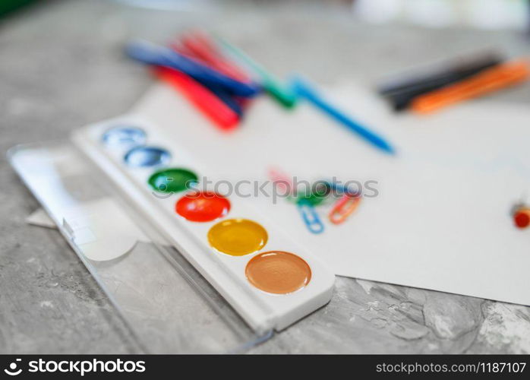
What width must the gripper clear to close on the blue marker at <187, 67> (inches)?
approximately 0.5 in
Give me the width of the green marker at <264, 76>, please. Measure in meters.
approximately 0.010 m
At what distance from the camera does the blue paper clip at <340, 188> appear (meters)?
approximately 0.548 m
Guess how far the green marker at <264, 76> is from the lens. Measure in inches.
approximately 26.4 in
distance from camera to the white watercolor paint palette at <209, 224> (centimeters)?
approximately 49.6 cm
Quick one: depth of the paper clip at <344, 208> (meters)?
approximately 0.533 m
